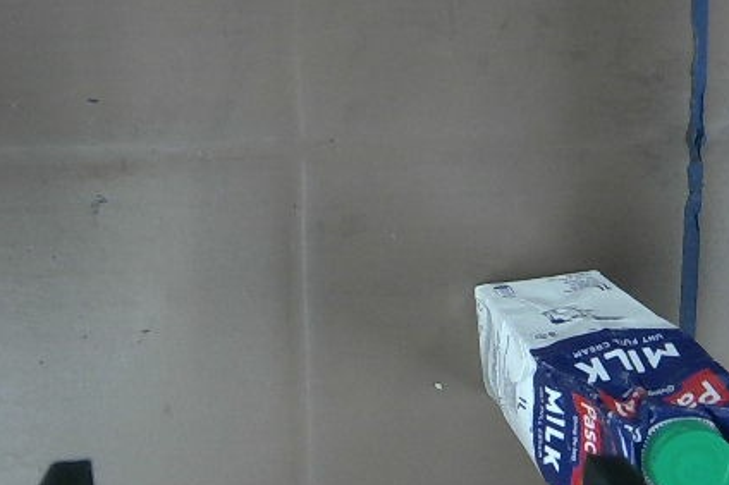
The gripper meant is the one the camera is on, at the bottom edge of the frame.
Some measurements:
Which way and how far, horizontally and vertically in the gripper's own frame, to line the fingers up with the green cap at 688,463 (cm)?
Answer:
Move the gripper 14.1 centimetres right and 5.7 centimetres down.
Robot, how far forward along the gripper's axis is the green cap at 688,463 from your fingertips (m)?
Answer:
Something like 0.131 metres.
